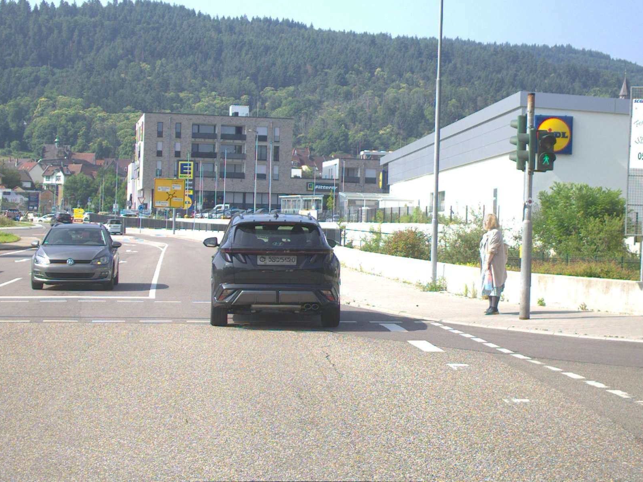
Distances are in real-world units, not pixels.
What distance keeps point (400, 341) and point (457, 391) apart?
216 inches

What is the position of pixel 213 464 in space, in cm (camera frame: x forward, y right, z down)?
(869, -68, 141)

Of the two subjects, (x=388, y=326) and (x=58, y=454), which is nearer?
(x=58, y=454)

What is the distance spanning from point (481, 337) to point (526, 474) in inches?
403

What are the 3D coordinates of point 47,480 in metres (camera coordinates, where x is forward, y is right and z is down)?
(8.03, -1.60, 1.39)

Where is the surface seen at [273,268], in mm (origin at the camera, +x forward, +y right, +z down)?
(18699, -660, 372)

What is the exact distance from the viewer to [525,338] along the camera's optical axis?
61.5 ft

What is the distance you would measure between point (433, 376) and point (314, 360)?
1821 millimetres

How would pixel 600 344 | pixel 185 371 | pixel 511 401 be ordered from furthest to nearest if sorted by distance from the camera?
1. pixel 600 344
2. pixel 185 371
3. pixel 511 401

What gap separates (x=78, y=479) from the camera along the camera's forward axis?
8107 mm

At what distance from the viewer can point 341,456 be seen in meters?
9.05

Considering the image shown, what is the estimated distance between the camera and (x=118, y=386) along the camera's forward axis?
12.7m

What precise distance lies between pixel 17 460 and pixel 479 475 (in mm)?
2930

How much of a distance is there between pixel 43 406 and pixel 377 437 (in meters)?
2.98

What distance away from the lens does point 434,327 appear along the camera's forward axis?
20.6m

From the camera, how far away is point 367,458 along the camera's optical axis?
9.11 meters

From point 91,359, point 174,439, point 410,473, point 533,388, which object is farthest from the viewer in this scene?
point 91,359

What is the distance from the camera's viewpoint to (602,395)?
41.0ft

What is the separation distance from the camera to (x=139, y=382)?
13072 millimetres

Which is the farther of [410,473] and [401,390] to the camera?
[401,390]

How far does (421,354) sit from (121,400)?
537 centimetres

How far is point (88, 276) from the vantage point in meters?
29.6

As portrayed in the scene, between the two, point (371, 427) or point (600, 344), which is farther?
point (600, 344)
